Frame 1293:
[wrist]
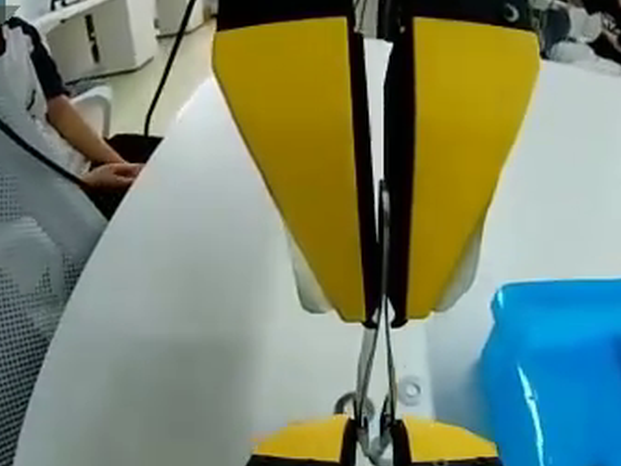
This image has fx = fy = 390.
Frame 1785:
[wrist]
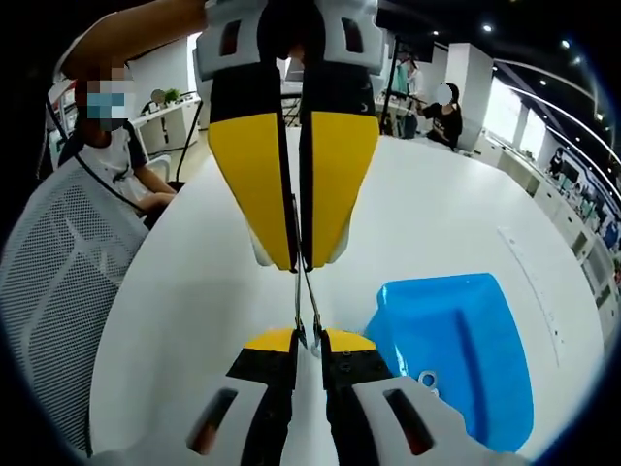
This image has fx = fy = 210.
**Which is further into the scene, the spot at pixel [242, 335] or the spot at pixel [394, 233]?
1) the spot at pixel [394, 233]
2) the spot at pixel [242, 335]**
1

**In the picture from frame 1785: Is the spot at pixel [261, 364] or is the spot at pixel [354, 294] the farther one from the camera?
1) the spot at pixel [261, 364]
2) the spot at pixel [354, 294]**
2

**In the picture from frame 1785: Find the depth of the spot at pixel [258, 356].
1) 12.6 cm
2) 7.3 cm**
2

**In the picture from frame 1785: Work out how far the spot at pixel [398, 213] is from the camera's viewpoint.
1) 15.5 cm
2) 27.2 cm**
2

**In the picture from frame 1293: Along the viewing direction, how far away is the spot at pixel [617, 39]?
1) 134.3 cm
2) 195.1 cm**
1

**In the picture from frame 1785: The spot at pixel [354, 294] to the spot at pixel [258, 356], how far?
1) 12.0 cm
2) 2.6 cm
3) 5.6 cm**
1

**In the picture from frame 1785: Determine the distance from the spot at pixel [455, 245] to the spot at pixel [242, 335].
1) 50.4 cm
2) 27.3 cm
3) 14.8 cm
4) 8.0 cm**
2

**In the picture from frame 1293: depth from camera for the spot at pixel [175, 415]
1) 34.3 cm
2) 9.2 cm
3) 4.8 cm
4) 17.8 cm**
4

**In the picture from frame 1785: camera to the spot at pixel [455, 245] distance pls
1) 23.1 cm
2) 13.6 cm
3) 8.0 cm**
1

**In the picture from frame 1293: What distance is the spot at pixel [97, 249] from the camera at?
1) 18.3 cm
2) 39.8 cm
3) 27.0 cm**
3

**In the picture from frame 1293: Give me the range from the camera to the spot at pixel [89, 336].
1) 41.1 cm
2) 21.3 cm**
2

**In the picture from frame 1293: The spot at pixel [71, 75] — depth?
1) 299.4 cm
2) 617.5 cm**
1

